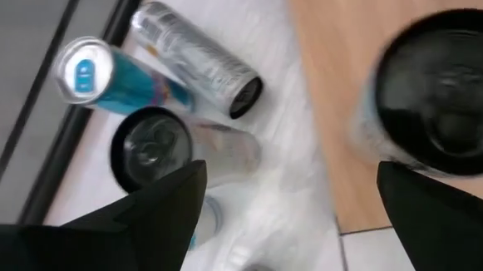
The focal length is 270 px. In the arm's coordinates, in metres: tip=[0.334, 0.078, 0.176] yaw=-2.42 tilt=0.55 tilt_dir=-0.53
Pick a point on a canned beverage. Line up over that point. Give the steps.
Canned beverage: at (219, 76)
Going straight down, the gripper lands at: (310, 171)
Error right in the picture: about -0.082 m
Error up in the picture: about 0.090 m
Picture right, in the arm's axes = (cos(yaw), sin(yaw)) = (cos(-2.42), sin(-2.42)) = (-0.751, -0.661)
Picture up, in the arm's axes = (-sin(yaw), cos(yaw)) = (0.661, -0.751)
Move = error right * picture right + error up * picture up = -0.082 * (-0.751, -0.661) + 0.090 * (0.661, -0.751) = (0.121, -0.013) m
New position = tip + move = (0.334, 0.078) + (0.121, -0.013) = (0.455, 0.065) m
Length of the move = sqrt(0.121^2 + (-0.013)^2) = 0.122 m
Already lined up (within 0.02 m)? 0.122 >= 0.02, so no
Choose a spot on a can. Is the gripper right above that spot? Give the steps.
Can: at (163, 139)
Going straight down, the gripper lands at: (310, 171)
Error right in the picture: about -0.077 m
Error up in the picture: about 0.018 m
Picture right, in the arm's axes = (cos(yaw), sin(yaw)) = (cos(-2.42), sin(-2.42)) = (-0.751, -0.661)
Picture up, in the arm's axes = (-sin(yaw), cos(yaw)) = (0.661, -0.751)
Move = error right * picture right + error up * picture up = -0.077 * (-0.751, -0.661) + 0.018 * (0.661, -0.751) = (0.070, 0.037) m
New position = tip + move = (0.334, 0.078) + (0.070, 0.037) = (0.404, 0.115) m
Length of the move = sqrt(0.070^2 + 0.037^2) = 0.079 m
Lined up (within 0.02 m)? 0.079 >= 0.02, so no
